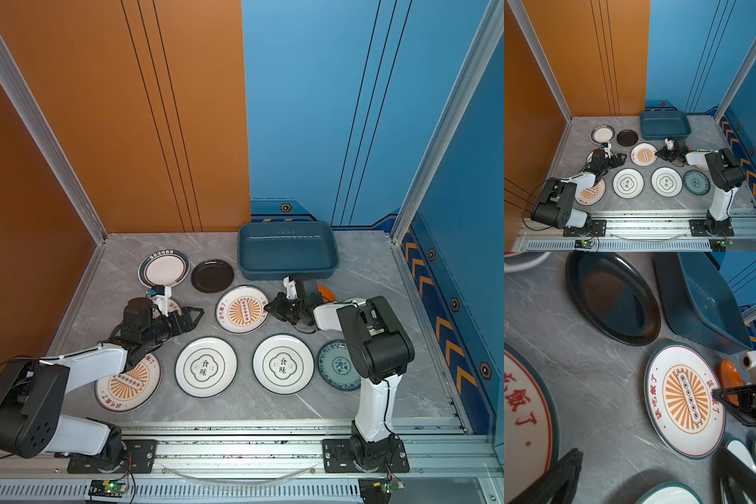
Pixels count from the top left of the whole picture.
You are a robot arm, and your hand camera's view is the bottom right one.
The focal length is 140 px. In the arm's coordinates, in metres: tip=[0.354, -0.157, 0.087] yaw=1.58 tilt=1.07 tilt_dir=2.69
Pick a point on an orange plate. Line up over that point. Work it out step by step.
Orange plate: pixel (730, 376)
Where the gripper would land: (602, 454)
Offset right in the image ≈ 0.361 m
Offset up in the image ≈ 0.181 m
Image right, in the arm's axes = (cos(yaw), sin(yaw)) = (cos(1.58), sin(1.58)) = (-0.009, 1.000)
Image up, in the arm's axes = (-sin(yaw), cos(yaw)) = (-1.000, -0.009)
Move = offset right · image right + offset up · image up = 0.361 · (-0.009, 1.000) + 0.181 · (-1.000, -0.009) = (-0.184, 0.359) m
Goal = tip + move = (0.354, -0.157) + (-0.184, 0.359) = (0.170, 0.202) m
Length of the move = √((-0.184)² + 0.359²) = 0.403 m
Lined up before moving (within 0.02 m)? 0.403 ≥ 0.02, so no
